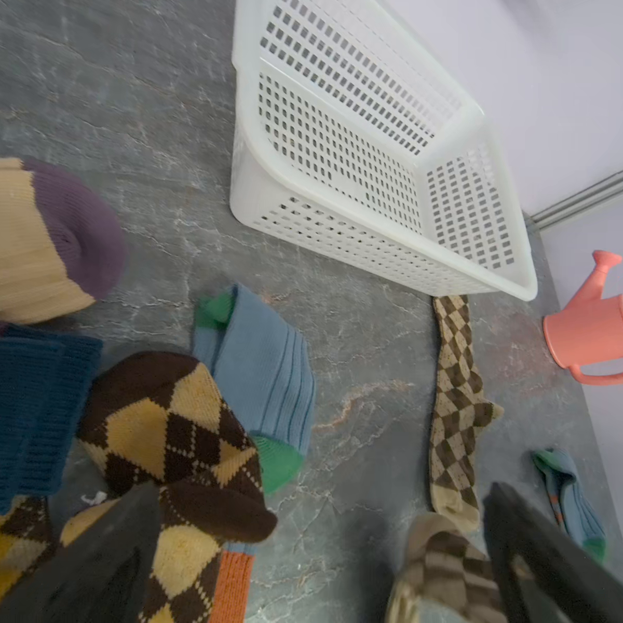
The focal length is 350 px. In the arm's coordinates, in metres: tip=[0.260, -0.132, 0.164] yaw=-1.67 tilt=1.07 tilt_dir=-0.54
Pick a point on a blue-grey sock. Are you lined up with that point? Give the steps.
Blue-grey sock: pixel (262, 366)
Where the gripper would land if lowered vertically: (193, 497)
Gap right in the image ≈ 0.053 m
Gap up in the image ≈ 0.076 m
Image right, in the arm's axes = (cos(yaw), sin(yaw)) = (cos(-1.67), sin(-1.67)) = (-0.099, -0.995)
Image up, in the arm's axes = (-sin(yaw), cos(yaw)) = (0.995, -0.099)
Move = gap right × image right + gap up × image up = 0.053 × (-0.099, -0.995) + 0.076 × (0.995, -0.099) = (0.070, -0.060) m
Goal = tip + move = (0.260, -0.132) + (0.070, -0.060) = (0.330, -0.192) m
Length of the move = √(0.070² + (-0.060)²) = 0.092 m
Lined up (within 0.02 m)? 0.092 ≥ 0.02, so no
